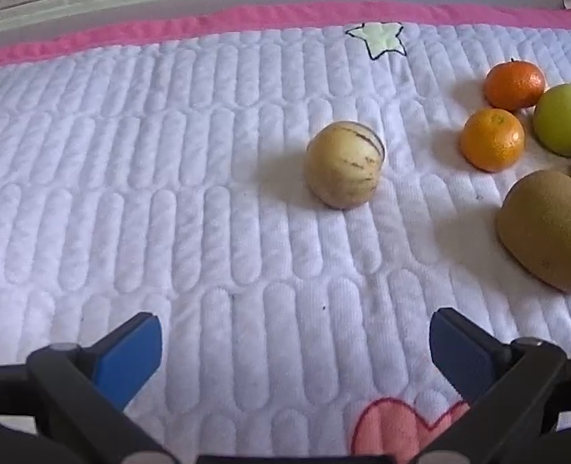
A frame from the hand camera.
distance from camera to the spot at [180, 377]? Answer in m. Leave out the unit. 0.222
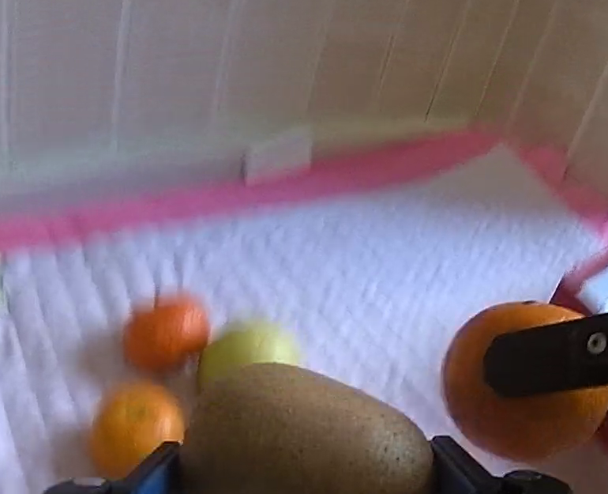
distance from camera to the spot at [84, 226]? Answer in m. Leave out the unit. 0.329
